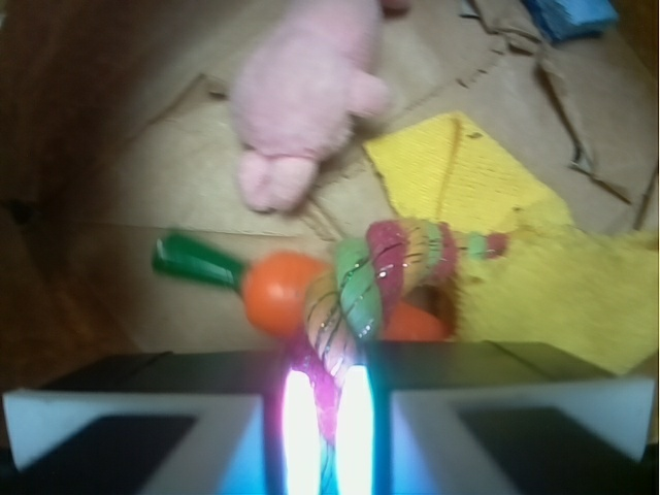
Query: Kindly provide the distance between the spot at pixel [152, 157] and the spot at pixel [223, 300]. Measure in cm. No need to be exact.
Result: It comes to 6cm.
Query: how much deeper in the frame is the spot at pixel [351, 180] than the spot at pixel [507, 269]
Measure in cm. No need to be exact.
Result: By about 4cm.
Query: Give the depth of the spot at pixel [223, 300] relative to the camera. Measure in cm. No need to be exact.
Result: Close to 14cm.
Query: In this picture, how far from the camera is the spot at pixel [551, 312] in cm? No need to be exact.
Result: About 9cm.
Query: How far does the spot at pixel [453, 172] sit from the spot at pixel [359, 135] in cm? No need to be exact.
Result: roughly 4cm
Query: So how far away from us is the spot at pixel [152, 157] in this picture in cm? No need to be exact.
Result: It's about 13cm away.
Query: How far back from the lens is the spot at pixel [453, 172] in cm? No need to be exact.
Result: Its depth is about 13cm.
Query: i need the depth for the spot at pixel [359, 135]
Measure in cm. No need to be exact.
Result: I'd say 13cm.
